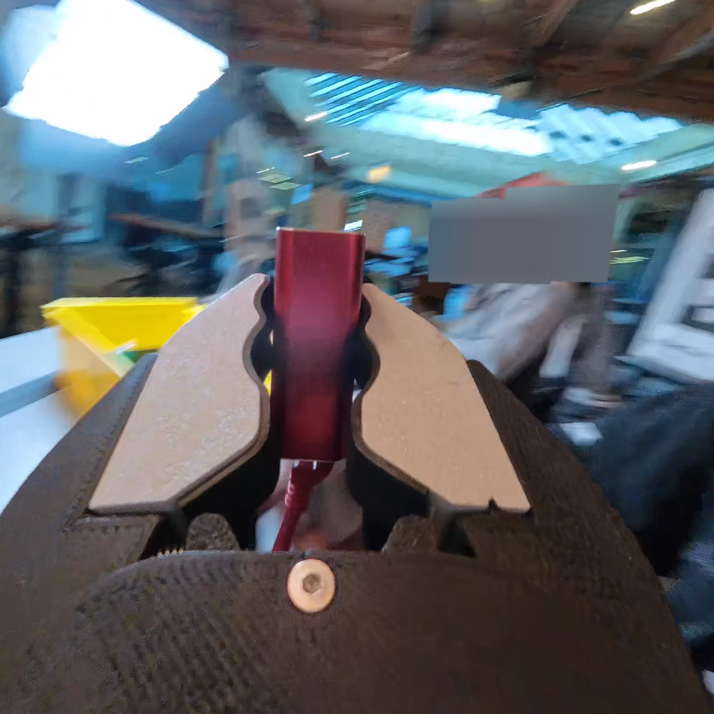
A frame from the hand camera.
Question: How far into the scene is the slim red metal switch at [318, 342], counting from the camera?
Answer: I'd say 4.5 inches.

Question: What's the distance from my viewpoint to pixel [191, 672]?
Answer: The depth is 1.8 inches.

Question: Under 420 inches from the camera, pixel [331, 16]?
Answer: Yes.

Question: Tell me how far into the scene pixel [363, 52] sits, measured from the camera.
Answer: Close to 176.4 inches.

